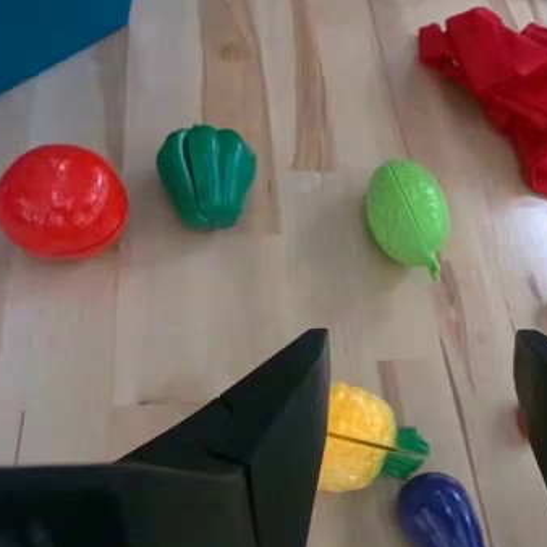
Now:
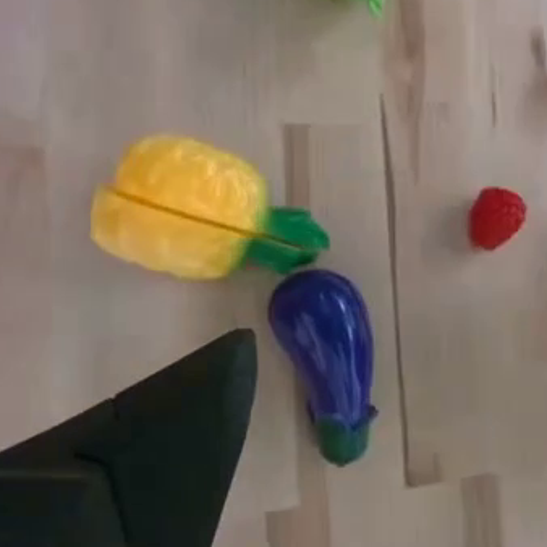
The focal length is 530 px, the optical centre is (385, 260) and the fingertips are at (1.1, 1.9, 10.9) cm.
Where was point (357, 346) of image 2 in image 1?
[475, 529]
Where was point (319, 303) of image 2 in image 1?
[437, 498]
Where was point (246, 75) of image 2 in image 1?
[345, 326]
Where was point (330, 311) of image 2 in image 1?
[448, 503]
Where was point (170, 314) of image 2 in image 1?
[313, 524]
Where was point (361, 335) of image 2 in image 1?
[475, 519]
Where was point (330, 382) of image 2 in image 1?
out of view
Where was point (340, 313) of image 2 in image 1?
[457, 503]
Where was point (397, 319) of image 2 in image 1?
[482, 505]
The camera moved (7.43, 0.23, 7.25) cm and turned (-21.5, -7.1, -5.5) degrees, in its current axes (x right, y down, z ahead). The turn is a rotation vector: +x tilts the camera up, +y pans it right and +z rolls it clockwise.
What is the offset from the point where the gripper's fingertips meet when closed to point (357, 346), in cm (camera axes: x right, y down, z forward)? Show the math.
Match in image 1: (475, 529)
Lens distortion: small
Corrected for the turn = (475, 529) rotated by (21.5, 7.1, 5.5) degrees = (516, 323)
Shift in x = 516 − 357 = 159 px
Pixels from centre = 516 − 385 = 131 px
Depth = (focal length × move right − pixels from centre × move ahead) ÷ shift = (530 × 7.43 − 131 × 7.25) ÷ 159 = (3937.9 − 949.75) ÷ 159 = 2988.15 ÷ 159 = 18.8 cm
Right of the camera = (x − centre x) × depth ÷ focal length = (357 − 385) × 18.8 ÷ 530 = -1.0 cm
Down from the camera = (y − centre y) × depth ÷ focal length = (346 − 260) × 18.8 ÷ 530 = 3.1 cm
From the fingertips = (right, down, depth) − fingertips = (-1.0, 3.1, 18.8) − (1.1, 1.9, 10.9) = (-2.1, 1.2, 7.9) cm
Would the fingertips close on that exact spot? no
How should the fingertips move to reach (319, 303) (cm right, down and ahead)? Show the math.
Match in image 1: (437, 498)
Lens distortion: small
Corrected for the turn = (437, 498) rotated by (21.5, 7.1, 5.5) degrees = (485, 293)
Shift in x = 485 − 319 = 166 px
Pixels from centre = 485 − 385 = 100 px
Depth = (focal length × move right − pixels from centre × move ahead) ÷ shift = (530 × 7.43 − 100 × 7.25) ÷ 166 = (3937.9 − 725) ÷ 166 = 3212.9 ÷ 166 = 19.4 cm
Right of the camera = (x − centre x) × depth ÷ focal length = (319 − 385) × 19.4 ÷ 530 = -2.4 cm
Down from the camera = (y − centre y) × depth ÷ focal length = (303 − 260) × 19.4 ÷ 530 = 1.6 cm
From the fingertips = (right, down, depth) − fingertips = (-2.4, 1.6, 19.4) − (1.1, 1.9, 10.9) = (-3.5, -0.3, 8.5) cm
Would the fingertips close on that exact spot? no
